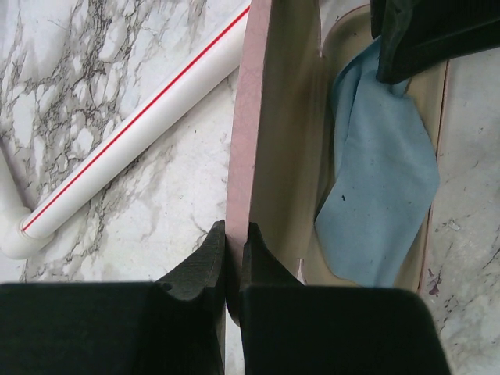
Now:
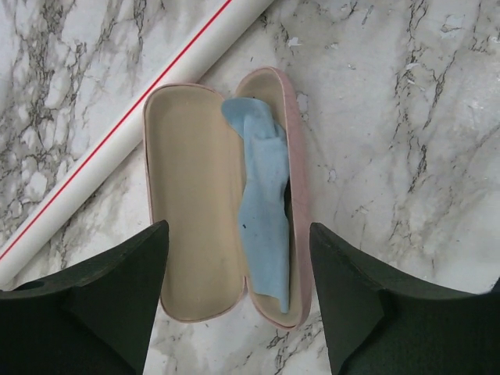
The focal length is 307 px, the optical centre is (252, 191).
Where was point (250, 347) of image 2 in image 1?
hidden
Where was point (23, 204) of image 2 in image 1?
[69, 159]
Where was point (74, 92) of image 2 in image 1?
[129, 45]
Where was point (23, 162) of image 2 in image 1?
[73, 116]
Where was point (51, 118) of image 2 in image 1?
[103, 72]
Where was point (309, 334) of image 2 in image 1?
hidden
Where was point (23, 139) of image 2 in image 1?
[75, 92]
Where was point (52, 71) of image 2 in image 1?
[110, 20]
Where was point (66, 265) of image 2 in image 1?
[103, 228]
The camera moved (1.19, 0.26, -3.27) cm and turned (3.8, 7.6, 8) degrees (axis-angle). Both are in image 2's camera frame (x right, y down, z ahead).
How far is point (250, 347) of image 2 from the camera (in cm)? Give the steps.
Match in image 1: hidden, so can't triangulate
Estimated depth ≈ 23.3 cm
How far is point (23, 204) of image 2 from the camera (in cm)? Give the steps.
Match in image 1: (69, 159)
Lens distortion: small
Without the rotation = (69, 159) rotated by (-3.8, -7.6, -8) degrees = (8, 209)
Disparity in x = 8 - 23 = -15 px
Pixels from centre = 8 - 252 = -244 px
Depth = (focal length · move right - pixels from centre · move ahead) / disparity = (307 · 1.19 - (-244) · (-3.27)) / (-15) = (365.33 - 797.88) / (-15) = -432.55 / (-15) = 28.8 cm
